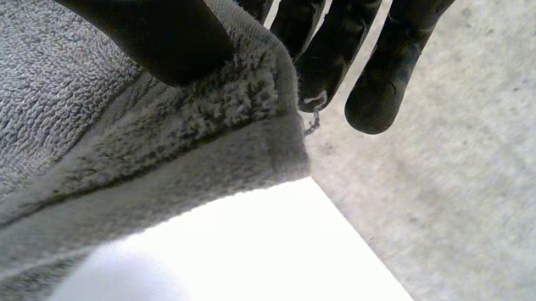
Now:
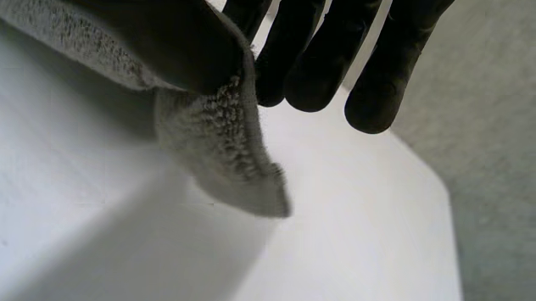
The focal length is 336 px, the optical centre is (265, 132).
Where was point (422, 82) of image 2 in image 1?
[437, 246]
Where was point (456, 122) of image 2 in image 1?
[473, 296]
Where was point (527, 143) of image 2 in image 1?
out of view
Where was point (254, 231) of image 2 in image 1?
out of view
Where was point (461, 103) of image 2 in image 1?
[478, 277]
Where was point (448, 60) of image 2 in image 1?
[464, 230]
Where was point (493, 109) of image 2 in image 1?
[514, 292]
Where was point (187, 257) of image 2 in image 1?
out of view
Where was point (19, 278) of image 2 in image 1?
out of view
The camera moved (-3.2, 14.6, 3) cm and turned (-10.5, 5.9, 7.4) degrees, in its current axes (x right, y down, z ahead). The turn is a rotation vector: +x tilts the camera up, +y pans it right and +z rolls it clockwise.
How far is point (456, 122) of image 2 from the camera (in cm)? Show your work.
Same point in image 1: (473, 296)
Lens distortion: small
Corrected for the turn = (473, 296) rotated by (10.5, -5.9, -7.4) degrees = (431, 197)
Disparity in y = 197 − 122 = 75 px
Pixels from centre = 197 − 132 = 65 px
Depth = (focal length × move down − pixels from centre × move ahead) ÷ disparity = (336 × 14.6 − 65 × 3) ÷ 75 = (4905.6 − 195) ÷ 75 = 4710.6 ÷ 75 = 62.8 cm
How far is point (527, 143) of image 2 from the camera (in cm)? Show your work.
Same point in image 1: out of view, so can't triangulate
Estimated depth ≈ 58.3 cm
